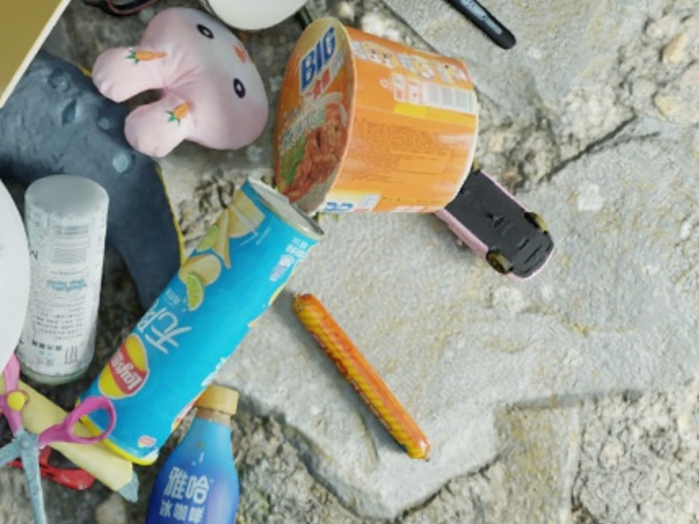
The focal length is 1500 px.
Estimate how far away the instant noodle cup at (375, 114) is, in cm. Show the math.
Opposite edges: (275, 114), (477, 114)
Real span ≈ 15.3 cm
Span in the image = 477 - 275 = 202 px
Depth = focal length * real span / span in the image = 1500 * 15.3 / 202 = 113.6 cm
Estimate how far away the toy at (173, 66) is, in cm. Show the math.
Opposite edges: (161, 10), (240, 149)
Real span ≈ 12.0 cm
Span in the image = sqrt((240 - 161)^2 + (149 - 10)^2) = 160 px
Depth = focal length * real span / span in the image = 1500 * 12.0 / 160 = 112.5 cm
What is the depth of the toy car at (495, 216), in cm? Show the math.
Opposite edges: (457, 194), (544, 264)
Real span ≈ 8.8 cm
Span in the image = sqrt((544 - 457)^2 + (264 - 194)^2) = 112 px
Depth = focal length * real span / span in the image = 1500 * 8.8 / 112 = 117.9 cm
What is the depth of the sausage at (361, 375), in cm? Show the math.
Opposite edges: (296, 294), (428, 459)
Real span ≈ 16.2 cm
Span in the image = sqrt((428 - 296)^2 + (459 - 294)^2) = 211 px
Depth = focal length * real span / span in the image = 1500 * 16.2 / 211 = 115.2 cm
